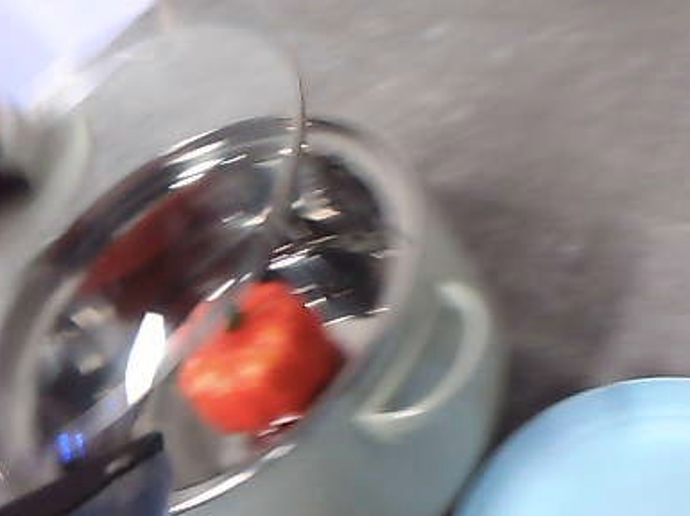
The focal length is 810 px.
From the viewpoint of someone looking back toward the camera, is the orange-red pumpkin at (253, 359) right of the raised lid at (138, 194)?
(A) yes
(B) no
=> (B)
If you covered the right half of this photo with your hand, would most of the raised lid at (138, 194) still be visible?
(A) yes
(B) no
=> (A)
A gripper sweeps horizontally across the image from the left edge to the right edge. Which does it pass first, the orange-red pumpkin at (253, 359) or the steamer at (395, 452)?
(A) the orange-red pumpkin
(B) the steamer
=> (A)
